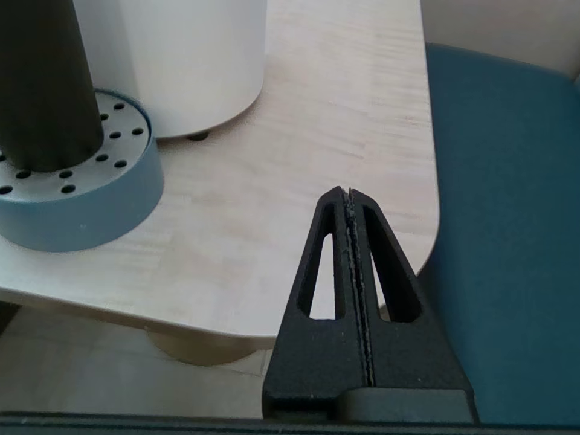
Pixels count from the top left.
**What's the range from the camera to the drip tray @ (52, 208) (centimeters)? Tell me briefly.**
Looks like 23.0 cm.

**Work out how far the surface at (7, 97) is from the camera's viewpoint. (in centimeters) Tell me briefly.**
It's roughly 20.3 cm from the lens.

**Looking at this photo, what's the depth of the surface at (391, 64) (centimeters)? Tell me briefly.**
Somewhere near 46.2 cm.

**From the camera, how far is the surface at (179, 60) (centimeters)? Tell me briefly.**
Roughly 28.3 cm from the viewpoint.

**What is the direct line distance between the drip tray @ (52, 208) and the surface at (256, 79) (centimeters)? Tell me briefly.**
20.4 cm

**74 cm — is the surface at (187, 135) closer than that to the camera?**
yes

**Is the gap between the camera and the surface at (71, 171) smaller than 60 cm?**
yes

